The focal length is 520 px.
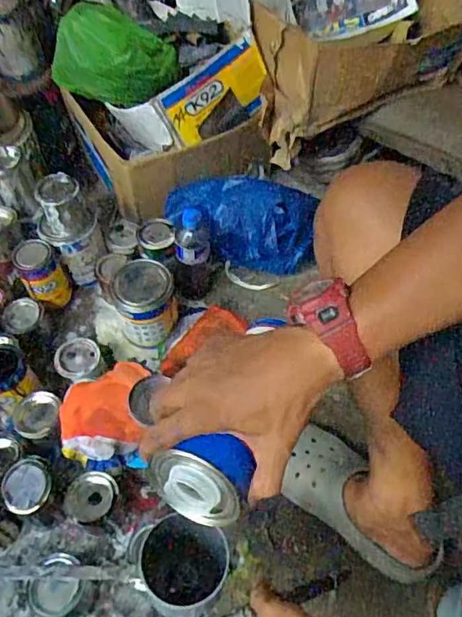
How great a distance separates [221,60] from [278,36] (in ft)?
0.36

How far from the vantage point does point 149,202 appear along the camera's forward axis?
98.5 centimetres

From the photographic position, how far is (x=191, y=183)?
94.8 cm

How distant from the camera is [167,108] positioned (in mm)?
907

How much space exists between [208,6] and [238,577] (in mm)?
1029

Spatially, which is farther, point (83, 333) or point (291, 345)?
point (83, 333)

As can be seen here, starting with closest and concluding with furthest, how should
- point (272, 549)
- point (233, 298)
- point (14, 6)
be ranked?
point (272, 549) < point (233, 298) < point (14, 6)

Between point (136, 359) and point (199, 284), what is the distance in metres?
0.19

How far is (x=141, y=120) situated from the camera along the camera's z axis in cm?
94.2

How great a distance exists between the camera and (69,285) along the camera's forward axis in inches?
37.49

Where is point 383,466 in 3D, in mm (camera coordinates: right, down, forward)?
(183, 190, 625)

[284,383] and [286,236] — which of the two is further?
[286,236]

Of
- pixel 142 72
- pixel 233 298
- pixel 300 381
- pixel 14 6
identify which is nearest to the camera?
pixel 300 381

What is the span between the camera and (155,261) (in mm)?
888

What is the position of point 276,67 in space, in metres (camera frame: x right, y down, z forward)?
(0.080, -0.428, 0.916)

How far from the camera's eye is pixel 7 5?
1134 millimetres

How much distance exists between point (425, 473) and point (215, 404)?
0.32m

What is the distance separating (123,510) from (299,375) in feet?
1.62

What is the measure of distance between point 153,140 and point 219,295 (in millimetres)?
318

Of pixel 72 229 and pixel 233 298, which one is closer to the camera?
pixel 72 229

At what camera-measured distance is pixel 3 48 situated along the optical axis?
1.02 metres

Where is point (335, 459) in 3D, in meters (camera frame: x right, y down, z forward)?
(0.151, 0.218, 0.747)

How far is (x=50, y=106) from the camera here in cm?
113.9
